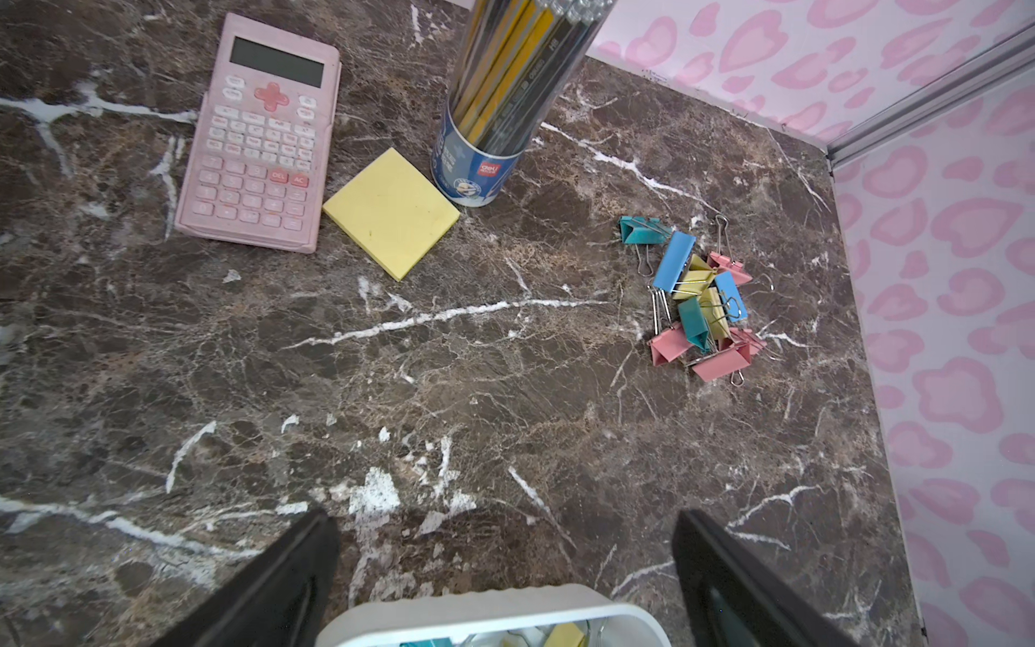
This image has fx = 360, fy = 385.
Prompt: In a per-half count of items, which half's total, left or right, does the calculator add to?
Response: left

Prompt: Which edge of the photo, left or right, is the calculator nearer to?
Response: left

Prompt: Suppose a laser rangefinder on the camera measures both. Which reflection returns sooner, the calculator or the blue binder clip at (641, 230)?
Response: the calculator

